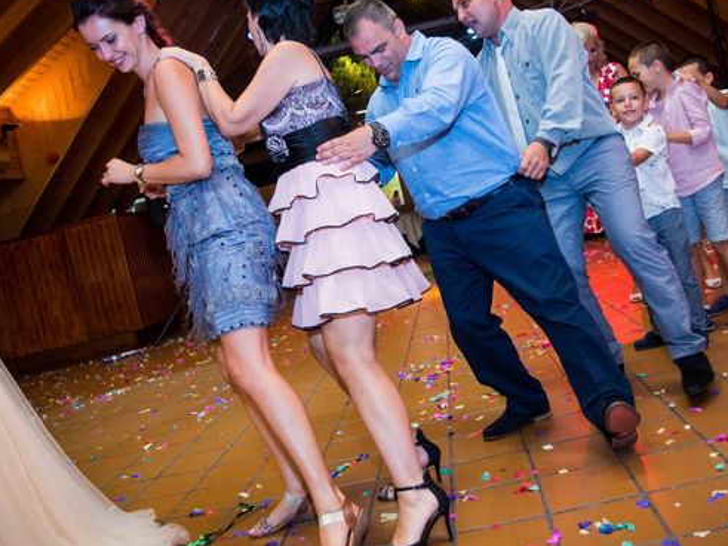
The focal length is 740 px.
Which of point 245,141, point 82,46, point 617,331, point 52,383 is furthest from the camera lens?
point 82,46

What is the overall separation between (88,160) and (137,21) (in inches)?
325

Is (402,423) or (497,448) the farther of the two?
(497,448)

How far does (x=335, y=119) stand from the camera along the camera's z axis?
2.04 metres

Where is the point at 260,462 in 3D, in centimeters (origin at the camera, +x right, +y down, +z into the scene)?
(-44, 80, 318)

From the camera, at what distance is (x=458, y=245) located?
2393 millimetres

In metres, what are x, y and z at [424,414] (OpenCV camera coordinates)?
(0.27, 0.62, 3.24)

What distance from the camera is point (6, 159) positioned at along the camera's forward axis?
30.0 ft

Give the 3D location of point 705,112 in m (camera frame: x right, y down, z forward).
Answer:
(1.65, -0.78, 3.46)

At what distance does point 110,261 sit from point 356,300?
7.66 metres

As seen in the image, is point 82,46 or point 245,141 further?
point 82,46

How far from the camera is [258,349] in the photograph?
6.92ft

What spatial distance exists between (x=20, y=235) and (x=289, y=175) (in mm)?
8963

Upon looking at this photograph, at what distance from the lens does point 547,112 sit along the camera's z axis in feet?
7.68

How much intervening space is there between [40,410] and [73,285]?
3175mm

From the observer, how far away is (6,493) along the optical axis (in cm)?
212

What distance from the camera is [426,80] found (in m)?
2.12

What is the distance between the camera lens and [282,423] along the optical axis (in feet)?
6.72

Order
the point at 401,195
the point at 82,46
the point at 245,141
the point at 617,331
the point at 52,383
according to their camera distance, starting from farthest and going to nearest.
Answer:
the point at 401,195
the point at 82,46
the point at 52,383
the point at 617,331
the point at 245,141

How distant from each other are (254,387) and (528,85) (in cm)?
148

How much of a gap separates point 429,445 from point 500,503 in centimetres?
32

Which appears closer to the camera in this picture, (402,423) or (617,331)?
(402,423)

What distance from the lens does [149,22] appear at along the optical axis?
7.58 ft
